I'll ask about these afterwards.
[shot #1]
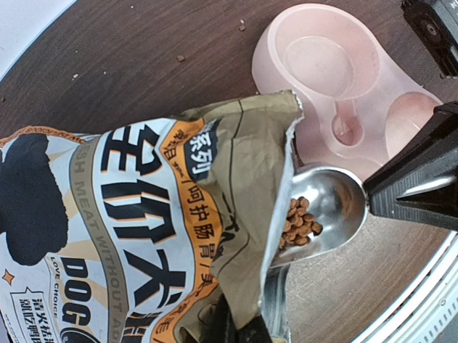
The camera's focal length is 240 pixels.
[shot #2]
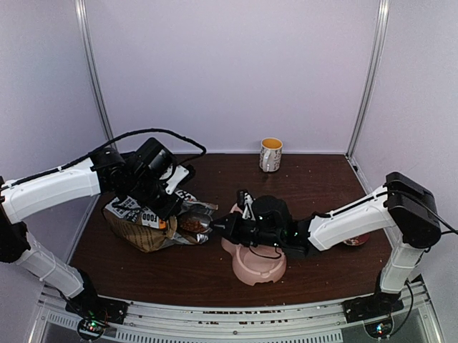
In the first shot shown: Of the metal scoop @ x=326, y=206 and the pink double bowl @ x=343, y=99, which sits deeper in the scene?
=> pink double bowl
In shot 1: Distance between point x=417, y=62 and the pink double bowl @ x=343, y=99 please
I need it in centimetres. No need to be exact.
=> 20
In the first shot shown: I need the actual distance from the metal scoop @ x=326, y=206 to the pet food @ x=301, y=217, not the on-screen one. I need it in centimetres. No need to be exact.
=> 2
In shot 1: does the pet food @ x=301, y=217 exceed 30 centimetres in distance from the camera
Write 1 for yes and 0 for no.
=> 0
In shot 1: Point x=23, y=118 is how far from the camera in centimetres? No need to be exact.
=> 30
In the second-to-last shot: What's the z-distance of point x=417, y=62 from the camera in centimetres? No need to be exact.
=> 27
